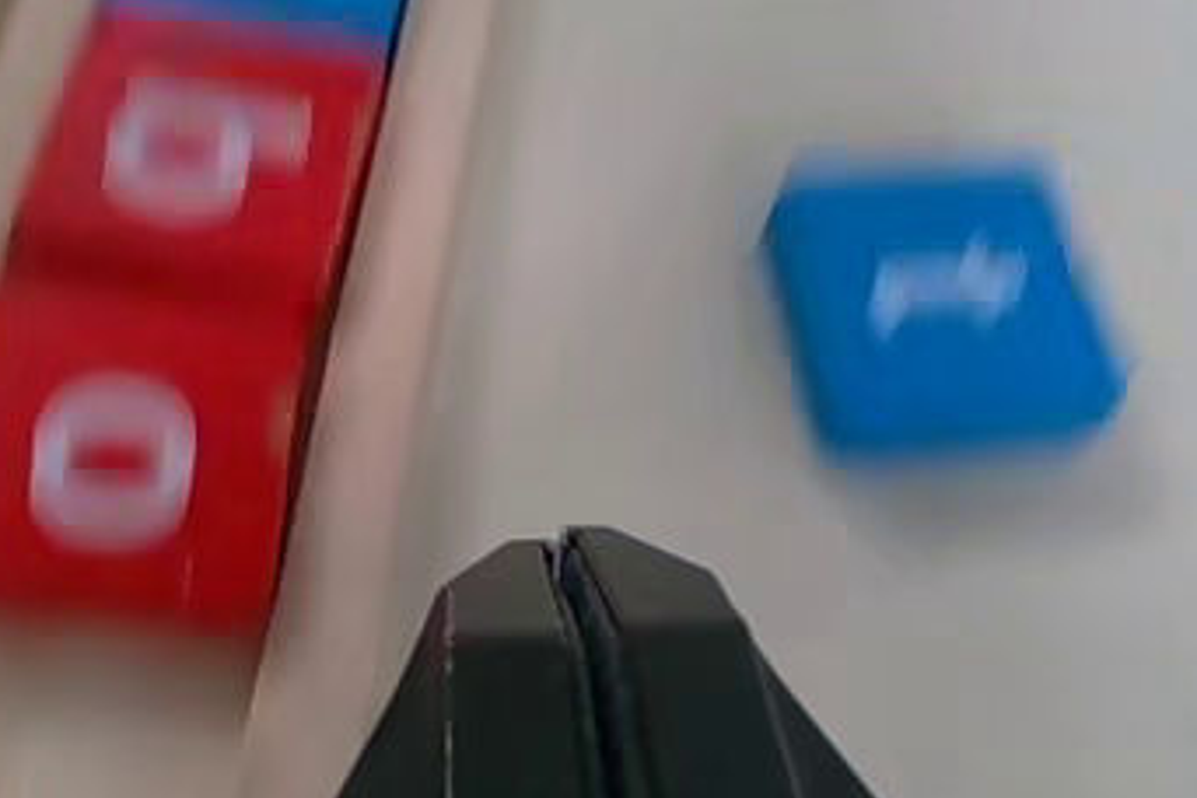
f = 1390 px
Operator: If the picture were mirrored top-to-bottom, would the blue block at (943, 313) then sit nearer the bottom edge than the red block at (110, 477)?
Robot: yes
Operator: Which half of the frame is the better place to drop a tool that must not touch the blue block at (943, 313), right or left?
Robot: left
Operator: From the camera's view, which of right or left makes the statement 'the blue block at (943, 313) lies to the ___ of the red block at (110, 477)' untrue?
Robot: left
